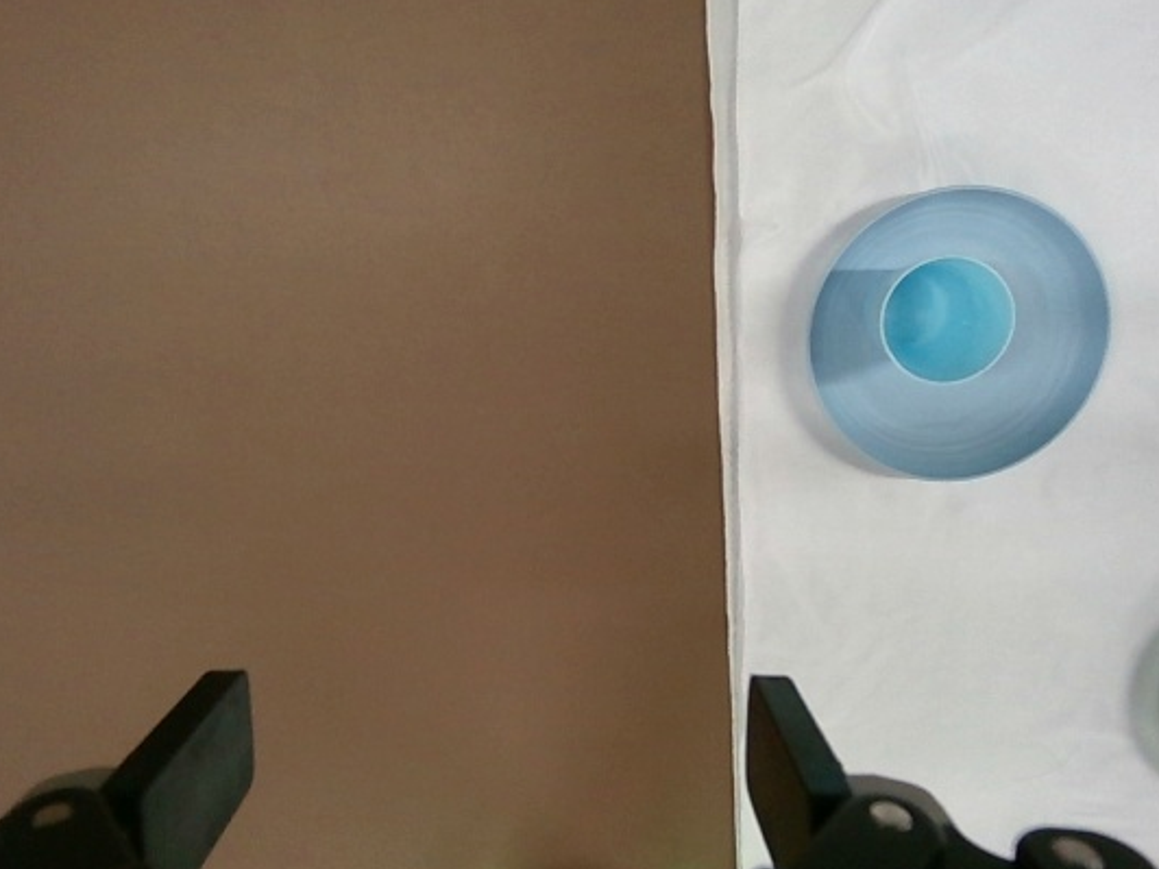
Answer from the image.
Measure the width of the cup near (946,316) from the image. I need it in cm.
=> 8.5
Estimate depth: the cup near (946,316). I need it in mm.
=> 570
